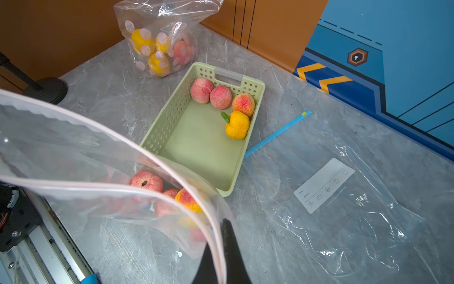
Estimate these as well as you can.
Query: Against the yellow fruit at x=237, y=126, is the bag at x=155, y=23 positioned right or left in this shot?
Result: left
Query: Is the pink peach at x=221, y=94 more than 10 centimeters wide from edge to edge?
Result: no
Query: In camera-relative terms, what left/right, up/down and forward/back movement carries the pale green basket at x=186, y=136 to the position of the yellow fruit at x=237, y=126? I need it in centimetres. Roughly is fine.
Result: 13 centimeters to the right, 2 centimeters up, 4 centimeters back
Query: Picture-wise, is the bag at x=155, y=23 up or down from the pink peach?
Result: up
